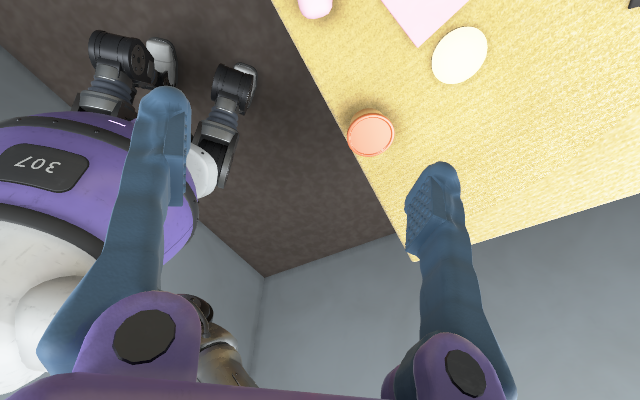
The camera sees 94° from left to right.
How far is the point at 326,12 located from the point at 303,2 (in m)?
0.039

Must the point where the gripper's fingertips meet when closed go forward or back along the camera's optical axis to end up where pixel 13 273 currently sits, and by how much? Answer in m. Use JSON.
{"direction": "forward", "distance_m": 0.246}

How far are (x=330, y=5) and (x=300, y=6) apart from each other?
0.156ft

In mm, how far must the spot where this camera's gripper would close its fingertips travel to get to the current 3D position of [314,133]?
1382

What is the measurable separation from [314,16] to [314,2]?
21mm

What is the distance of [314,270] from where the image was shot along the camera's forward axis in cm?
208.0

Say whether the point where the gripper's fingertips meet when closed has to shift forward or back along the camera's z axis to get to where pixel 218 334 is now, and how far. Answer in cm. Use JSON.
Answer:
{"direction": "forward", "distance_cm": 27.9}

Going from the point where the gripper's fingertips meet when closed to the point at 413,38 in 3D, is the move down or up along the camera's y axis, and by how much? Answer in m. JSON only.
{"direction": "up", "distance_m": 0.267}

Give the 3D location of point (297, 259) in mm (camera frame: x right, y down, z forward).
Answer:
(-161, 425, 2133)

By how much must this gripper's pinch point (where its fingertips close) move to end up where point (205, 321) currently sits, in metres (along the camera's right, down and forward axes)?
(-0.154, 0.189, 0.279)

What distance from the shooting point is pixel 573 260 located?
4.464 ft

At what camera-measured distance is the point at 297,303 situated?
77.01 inches

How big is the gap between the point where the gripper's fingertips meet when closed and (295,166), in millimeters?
1489

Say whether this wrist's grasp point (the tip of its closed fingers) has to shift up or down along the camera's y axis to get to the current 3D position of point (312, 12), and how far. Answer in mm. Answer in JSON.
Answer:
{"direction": "up", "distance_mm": 276}

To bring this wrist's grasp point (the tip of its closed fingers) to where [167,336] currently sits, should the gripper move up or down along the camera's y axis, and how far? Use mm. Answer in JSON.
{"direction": "down", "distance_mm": 44}

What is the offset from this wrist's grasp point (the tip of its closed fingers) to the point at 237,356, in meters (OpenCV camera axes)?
(-0.108, 0.232, 0.270)

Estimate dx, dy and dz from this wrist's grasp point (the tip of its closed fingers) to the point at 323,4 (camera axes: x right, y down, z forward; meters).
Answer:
(0.009, -0.284, 0.332)

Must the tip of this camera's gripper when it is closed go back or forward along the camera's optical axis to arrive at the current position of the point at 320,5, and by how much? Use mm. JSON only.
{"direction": "forward", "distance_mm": 331}

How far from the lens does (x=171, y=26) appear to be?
1.170 m

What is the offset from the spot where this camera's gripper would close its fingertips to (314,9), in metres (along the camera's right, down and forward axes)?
(-0.005, -0.279, 0.336)
